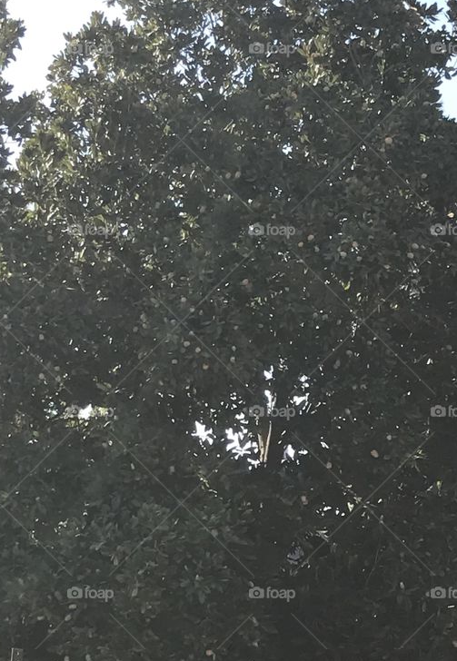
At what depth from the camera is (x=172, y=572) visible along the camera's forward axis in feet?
32.3

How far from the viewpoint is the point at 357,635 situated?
10968 mm

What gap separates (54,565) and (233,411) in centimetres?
231

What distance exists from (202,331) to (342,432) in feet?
5.93

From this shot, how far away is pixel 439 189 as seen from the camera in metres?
11.5

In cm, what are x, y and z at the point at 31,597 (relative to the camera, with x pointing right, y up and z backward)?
(-178, -241, -999)

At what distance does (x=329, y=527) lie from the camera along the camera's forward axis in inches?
443

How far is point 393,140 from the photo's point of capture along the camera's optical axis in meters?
11.2

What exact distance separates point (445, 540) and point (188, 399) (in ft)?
9.42

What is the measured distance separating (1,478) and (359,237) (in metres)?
4.22

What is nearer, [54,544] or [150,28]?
[54,544]

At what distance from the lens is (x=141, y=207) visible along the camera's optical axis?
1173 centimetres

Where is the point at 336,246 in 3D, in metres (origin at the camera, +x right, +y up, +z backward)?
(1.03, 0.80, -10.63)

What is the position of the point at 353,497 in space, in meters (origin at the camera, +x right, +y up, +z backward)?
(1.27, -1.69, -11.25)

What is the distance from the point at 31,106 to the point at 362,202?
4036mm

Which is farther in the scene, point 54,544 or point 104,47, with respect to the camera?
point 104,47

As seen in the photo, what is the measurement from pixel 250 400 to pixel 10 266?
2835mm

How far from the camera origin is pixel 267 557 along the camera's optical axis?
11.0m

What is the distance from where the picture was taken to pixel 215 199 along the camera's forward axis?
11318 millimetres

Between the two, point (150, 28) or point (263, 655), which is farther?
point (150, 28)

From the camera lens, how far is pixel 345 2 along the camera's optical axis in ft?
41.2
